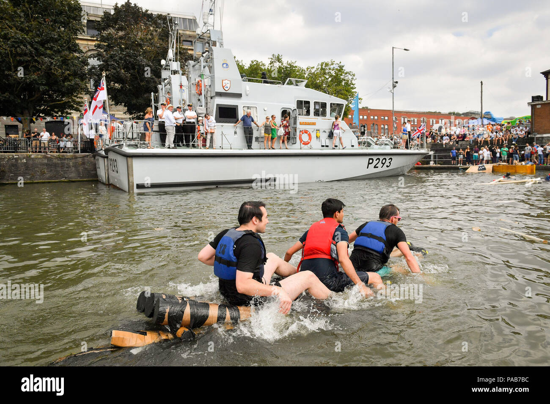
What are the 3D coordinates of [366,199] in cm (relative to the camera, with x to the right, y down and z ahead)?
(292, -7, 1202)

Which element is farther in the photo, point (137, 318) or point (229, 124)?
point (229, 124)

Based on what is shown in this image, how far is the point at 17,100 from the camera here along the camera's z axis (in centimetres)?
2308

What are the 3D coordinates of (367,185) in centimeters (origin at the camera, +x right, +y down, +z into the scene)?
(403, -73, 1642)

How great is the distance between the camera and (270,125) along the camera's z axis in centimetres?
1584

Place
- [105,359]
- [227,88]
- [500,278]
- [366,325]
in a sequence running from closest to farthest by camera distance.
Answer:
[105,359], [366,325], [500,278], [227,88]

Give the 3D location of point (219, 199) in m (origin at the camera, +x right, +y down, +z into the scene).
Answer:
(-1.81, -0.08, 12.27)

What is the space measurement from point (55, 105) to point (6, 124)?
1245 cm

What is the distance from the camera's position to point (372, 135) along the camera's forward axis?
7006cm

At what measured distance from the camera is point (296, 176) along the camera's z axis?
16.5 meters

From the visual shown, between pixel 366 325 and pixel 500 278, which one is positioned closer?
pixel 366 325

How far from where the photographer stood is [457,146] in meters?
31.6

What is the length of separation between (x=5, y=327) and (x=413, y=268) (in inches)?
181

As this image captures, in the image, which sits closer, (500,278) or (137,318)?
(137,318)

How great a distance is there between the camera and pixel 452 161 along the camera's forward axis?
2953 cm

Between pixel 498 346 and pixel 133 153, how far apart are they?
40.5 ft

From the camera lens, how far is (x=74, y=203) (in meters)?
11.8

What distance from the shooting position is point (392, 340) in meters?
3.41

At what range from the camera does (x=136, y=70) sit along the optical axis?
92.7 ft

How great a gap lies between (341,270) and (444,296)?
1.39 m

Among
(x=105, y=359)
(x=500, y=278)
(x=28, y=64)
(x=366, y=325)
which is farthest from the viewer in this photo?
(x=28, y=64)

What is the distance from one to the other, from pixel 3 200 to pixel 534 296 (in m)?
14.9

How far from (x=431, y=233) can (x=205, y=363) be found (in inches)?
230
